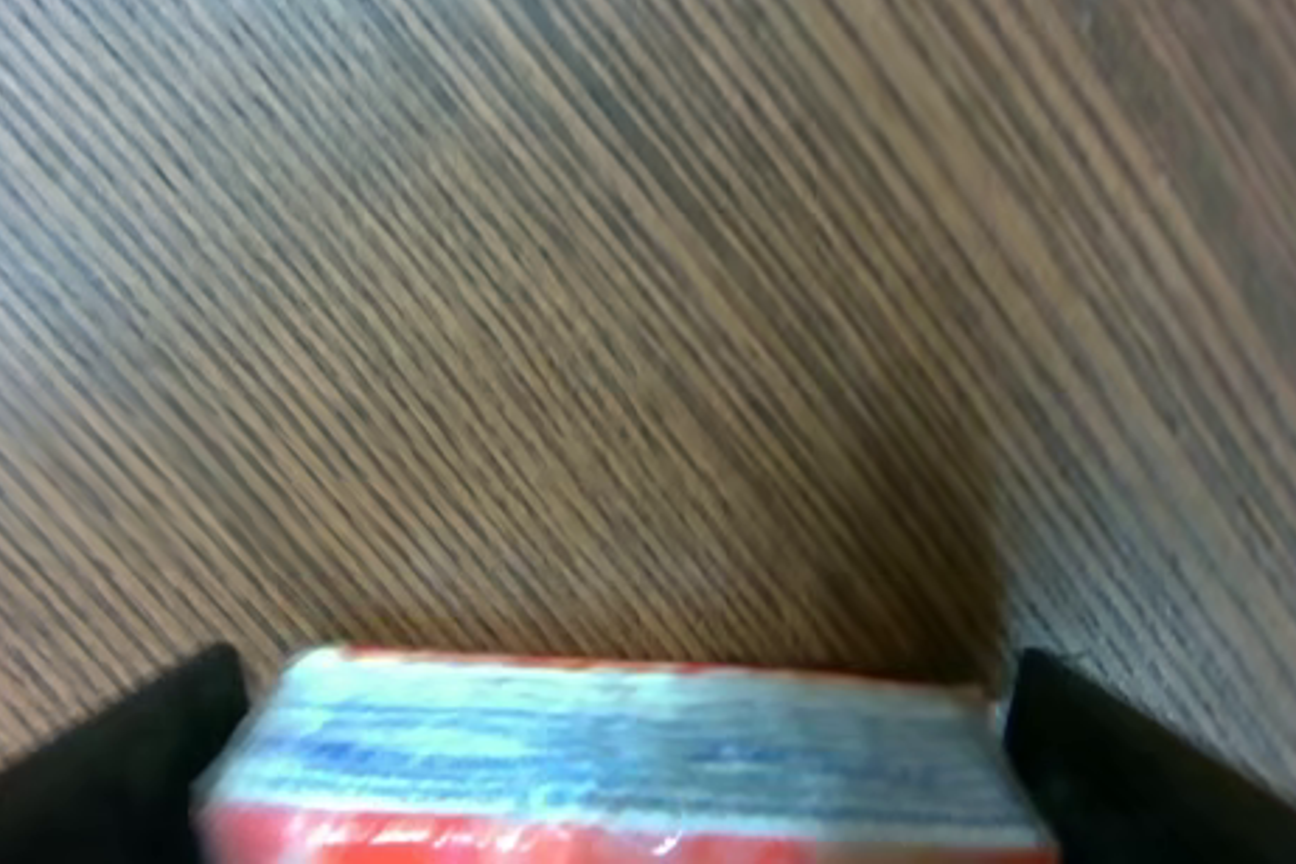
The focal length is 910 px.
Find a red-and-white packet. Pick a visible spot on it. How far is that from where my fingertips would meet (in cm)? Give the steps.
Where the fingertips would meet: at (626, 690), depth ≈ 9.5 cm
Red-and-white packet: at (416, 756), depth ≈ 8.2 cm
Ahead = object depth − fingertip depth = 8.2 − 9.5 = -1.3 cm
Right of the fingertips ≈ -1.9 cm
Down from the fingertips ≈ 0.1 cm
Distance = √(ahead² + right² + down²) = √((-1.3)² + (-1.9)² + 0.1²) = 2.3 cm
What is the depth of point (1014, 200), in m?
0.096
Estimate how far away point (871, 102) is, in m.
0.094
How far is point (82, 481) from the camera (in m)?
0.104
